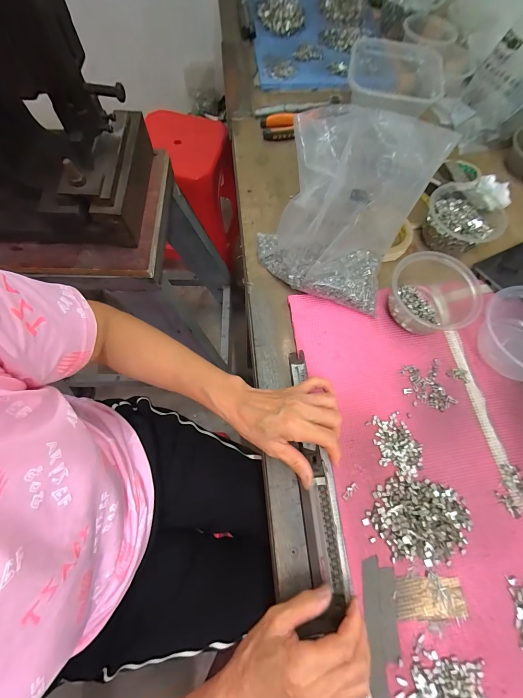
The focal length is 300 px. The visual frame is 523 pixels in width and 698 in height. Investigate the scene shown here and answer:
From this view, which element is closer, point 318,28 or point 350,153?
point 350,153

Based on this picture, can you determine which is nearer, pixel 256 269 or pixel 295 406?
pixel 295 406

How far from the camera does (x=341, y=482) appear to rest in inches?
13.96

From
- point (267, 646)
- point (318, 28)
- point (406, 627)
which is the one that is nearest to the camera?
point (267, 646)

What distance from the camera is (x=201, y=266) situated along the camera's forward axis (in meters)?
0.91

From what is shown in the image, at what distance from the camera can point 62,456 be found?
0.813 feet

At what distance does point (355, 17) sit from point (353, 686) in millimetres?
1165

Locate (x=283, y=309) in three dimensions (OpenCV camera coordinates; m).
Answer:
(0.034, -0.060, 0.454)

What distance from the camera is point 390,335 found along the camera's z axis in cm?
42.4

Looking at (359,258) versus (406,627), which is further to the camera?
(359,258)

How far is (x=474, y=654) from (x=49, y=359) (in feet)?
1.65

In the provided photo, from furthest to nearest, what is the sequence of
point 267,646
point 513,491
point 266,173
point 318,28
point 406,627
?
1. point 318,28
2. point 266,173
3. point 513,491
4. point 406,627
5. point 267,646

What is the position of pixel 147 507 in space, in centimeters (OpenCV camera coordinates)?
(-16.0, 22.3, 41.8)

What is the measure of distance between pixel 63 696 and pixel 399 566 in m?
0.78

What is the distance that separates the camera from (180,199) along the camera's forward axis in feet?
2.27

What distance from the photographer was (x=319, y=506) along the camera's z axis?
1.110ft

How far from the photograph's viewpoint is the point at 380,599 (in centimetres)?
31.6

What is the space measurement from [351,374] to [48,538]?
35.4 cm

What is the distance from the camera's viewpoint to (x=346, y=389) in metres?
0.40

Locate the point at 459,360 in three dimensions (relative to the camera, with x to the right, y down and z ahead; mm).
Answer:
(277, 16, 416)

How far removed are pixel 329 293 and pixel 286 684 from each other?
407mm

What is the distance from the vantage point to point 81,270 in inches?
19.73

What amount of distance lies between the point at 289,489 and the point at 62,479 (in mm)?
237
